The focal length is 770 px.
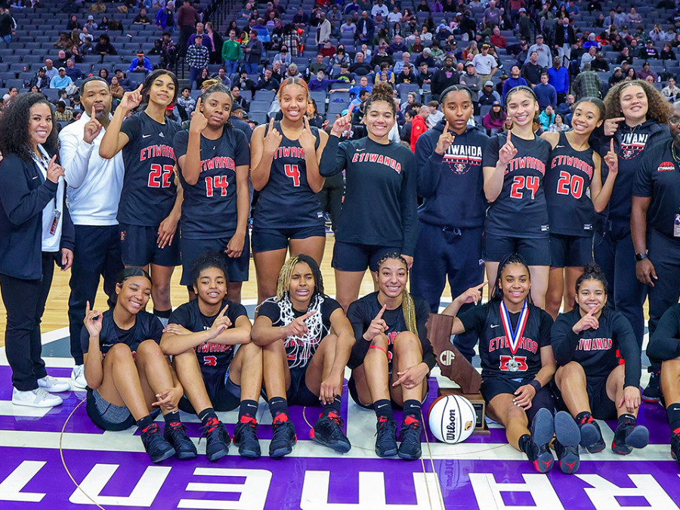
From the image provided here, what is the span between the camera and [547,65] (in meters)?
15.3

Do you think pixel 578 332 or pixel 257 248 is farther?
pixel 257 248

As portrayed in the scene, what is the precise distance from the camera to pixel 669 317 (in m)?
3.91

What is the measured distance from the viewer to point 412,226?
4.40m

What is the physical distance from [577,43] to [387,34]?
4.24 m

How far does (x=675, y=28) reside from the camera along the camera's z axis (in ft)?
60.6

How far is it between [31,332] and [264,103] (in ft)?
35.1

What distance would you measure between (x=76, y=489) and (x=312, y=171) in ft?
6.78

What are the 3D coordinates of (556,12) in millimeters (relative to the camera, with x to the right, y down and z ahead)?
(5264, -5900, 18726)

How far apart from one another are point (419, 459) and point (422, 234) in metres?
1.54

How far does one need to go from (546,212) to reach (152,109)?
2.31m

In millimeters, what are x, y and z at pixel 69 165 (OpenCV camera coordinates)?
(-1468, -483, 4138)

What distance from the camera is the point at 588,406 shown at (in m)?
3.59

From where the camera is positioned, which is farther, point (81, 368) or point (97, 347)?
point (81, 368)

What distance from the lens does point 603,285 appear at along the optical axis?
151 inches

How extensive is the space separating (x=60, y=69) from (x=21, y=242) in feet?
42.6

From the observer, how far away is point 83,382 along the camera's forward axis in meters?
4.37

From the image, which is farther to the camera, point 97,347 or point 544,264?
point 544,264

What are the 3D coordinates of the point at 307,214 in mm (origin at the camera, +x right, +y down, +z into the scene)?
(-183, -233, 4369)

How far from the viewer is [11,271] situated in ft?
12.4

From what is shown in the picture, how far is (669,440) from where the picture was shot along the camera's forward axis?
3816mm
